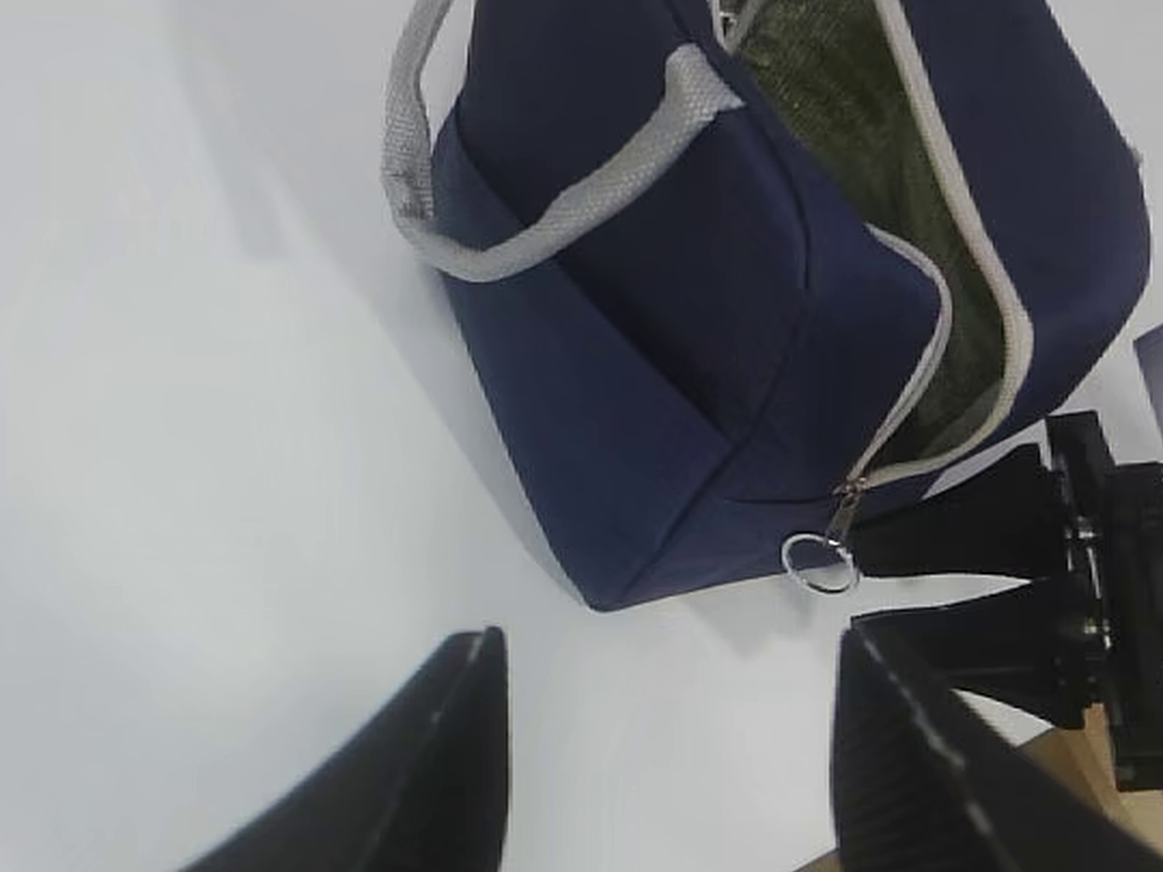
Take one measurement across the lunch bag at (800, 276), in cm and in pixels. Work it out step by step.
True size ≈ 20.8 cm
Edges: (444, 276), (1146, 276)
Size in pixels = 1146 - 444 = 702 px
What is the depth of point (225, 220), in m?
0.44
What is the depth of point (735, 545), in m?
0.37
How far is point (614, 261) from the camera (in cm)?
32.2
